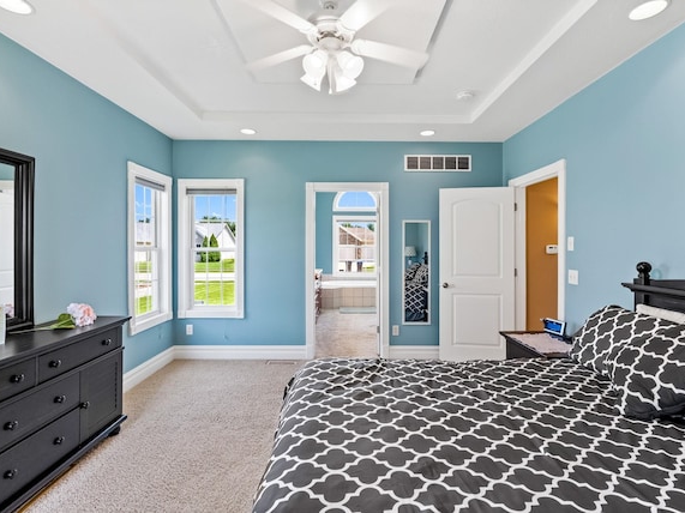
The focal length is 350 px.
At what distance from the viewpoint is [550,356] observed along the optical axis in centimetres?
229

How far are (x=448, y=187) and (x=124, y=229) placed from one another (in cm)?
340

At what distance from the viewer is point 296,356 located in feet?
13.4

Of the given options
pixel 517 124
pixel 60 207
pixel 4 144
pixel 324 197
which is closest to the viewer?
pixel 4 144

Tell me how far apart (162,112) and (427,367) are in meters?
3.19

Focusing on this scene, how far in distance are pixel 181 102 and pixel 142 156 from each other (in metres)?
0.81

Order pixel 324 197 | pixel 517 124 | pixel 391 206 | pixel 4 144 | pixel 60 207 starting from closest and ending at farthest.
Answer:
pixel 4 144
pixel 60 207
pixel 517 124
pixel 391 206
pixel 324 197

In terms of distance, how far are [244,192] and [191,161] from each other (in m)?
0.71

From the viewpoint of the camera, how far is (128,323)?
3285 mm

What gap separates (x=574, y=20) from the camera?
187 centimetres

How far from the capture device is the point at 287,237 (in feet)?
13.4

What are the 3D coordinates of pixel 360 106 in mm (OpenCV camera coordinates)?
(172, -1423, 3277)

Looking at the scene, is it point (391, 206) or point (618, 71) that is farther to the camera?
point (391, 206)

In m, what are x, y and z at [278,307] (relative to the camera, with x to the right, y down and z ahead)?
(-0.75, 0.60, 4.10)

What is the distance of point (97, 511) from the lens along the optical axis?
1779 millimetres

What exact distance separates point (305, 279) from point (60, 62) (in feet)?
9.03

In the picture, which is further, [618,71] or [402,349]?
[402,349]

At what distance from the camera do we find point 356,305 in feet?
23.7

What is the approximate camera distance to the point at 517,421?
1.27m

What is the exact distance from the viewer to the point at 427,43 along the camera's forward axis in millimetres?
2231

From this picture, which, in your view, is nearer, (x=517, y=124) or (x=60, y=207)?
(x=60, y=207)

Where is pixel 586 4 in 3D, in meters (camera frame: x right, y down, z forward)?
(1.26, -1.30, 1.77)

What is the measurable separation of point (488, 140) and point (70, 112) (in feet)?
12.9
